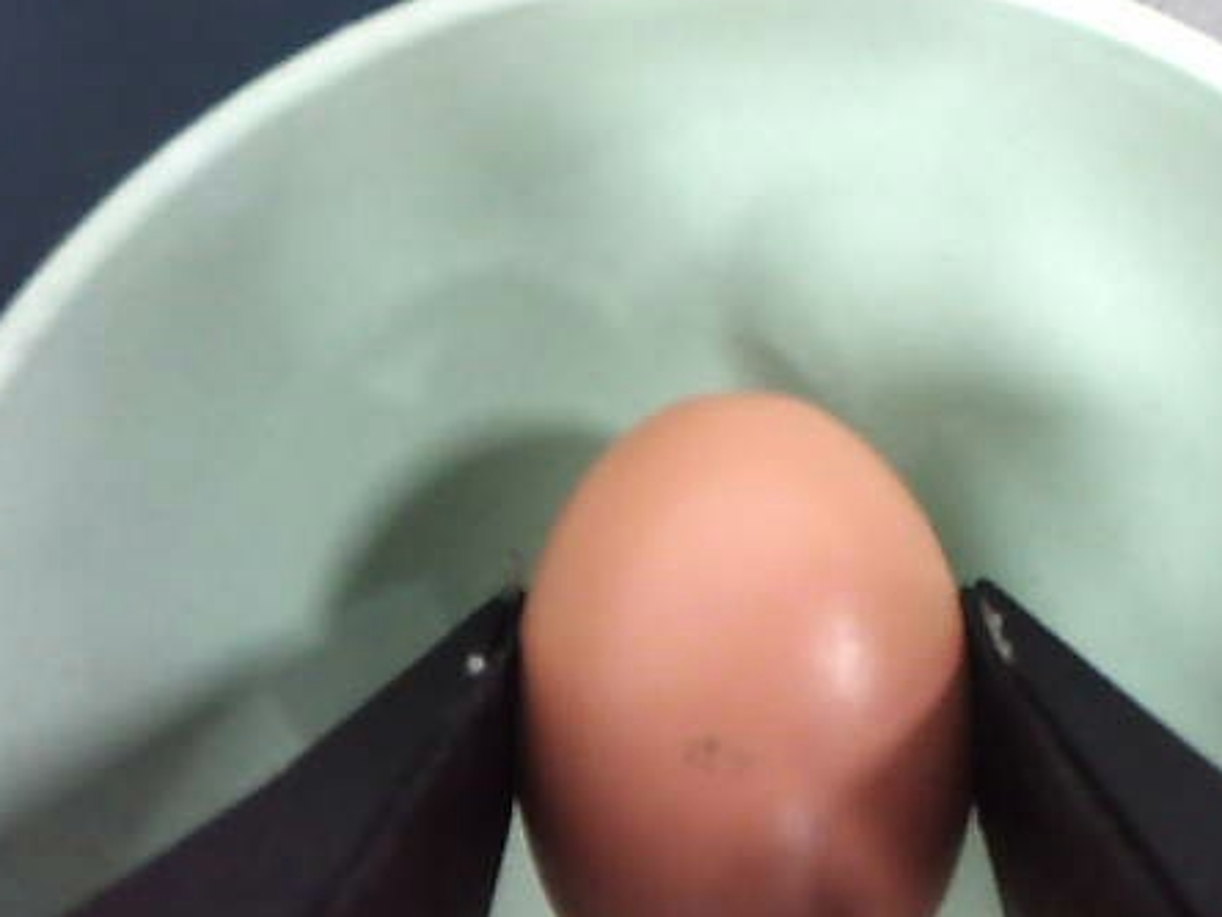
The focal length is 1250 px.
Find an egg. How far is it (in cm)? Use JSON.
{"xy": [749, 766], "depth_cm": 9.5}
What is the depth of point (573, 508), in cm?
11.3
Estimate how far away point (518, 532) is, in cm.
14.0
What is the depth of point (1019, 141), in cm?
11.6
